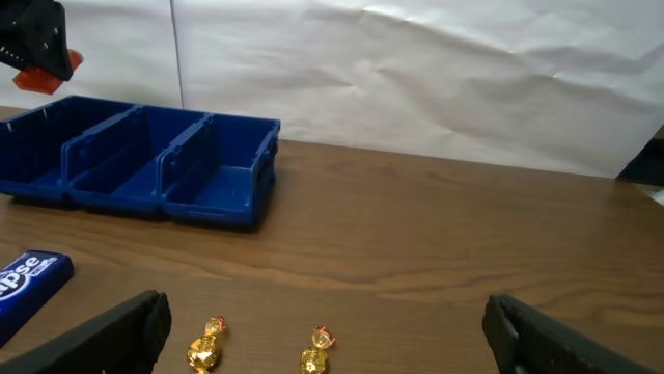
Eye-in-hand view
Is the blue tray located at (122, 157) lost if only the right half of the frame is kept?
Yes.
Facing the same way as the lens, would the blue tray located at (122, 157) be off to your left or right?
Left.
